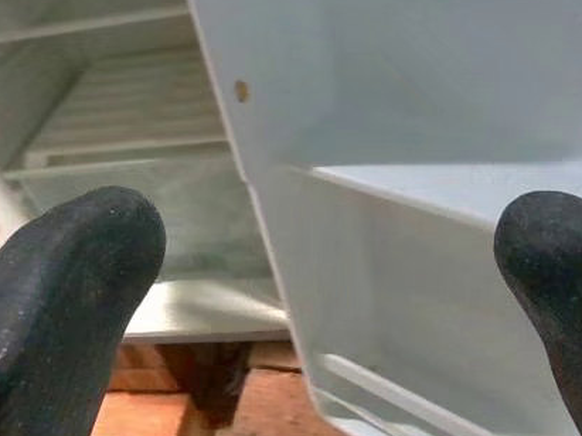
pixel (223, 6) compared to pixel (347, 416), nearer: pixel (223, 6)
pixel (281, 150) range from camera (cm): 38
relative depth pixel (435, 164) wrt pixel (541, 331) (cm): 25
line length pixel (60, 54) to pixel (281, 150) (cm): 59
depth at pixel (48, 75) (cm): 80
